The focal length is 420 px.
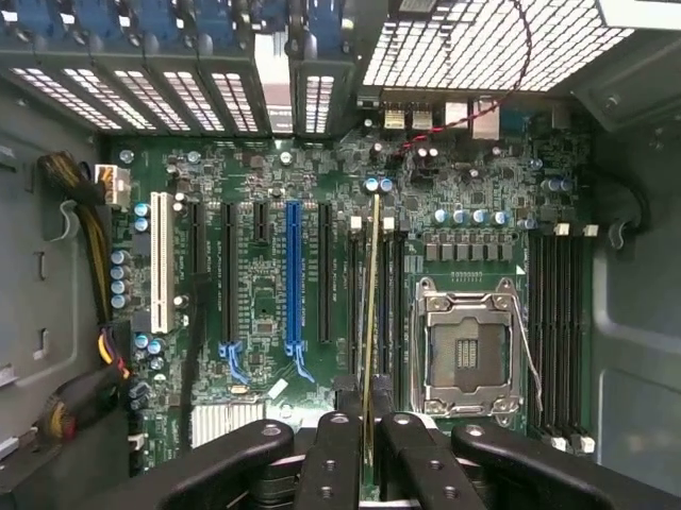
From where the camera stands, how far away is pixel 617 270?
27.6cm

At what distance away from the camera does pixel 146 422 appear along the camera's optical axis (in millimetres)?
269

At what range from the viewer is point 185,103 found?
0.21 metres

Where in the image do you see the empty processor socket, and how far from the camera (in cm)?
(467,345), 28.3 cm

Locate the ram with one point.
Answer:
[369,318]

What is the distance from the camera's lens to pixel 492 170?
0.937ft

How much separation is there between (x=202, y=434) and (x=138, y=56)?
0.22m

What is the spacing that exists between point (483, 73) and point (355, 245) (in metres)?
0.12

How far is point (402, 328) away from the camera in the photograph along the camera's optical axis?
0.28 meters

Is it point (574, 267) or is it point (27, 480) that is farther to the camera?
point (574, 267)

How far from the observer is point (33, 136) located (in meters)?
0.20

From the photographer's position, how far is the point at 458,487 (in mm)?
76

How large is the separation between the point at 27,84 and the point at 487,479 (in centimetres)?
23.4

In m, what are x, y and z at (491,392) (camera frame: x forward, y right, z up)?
(0.282, 0.102, -0.090)

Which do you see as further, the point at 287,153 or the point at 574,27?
the point at 287,153

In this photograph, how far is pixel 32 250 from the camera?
0.659 feet

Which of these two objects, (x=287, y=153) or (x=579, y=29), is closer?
(x=579, y=29)

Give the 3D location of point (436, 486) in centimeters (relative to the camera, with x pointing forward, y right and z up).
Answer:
(7.7, 1.8, -4.2)

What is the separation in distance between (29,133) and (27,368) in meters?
0.11
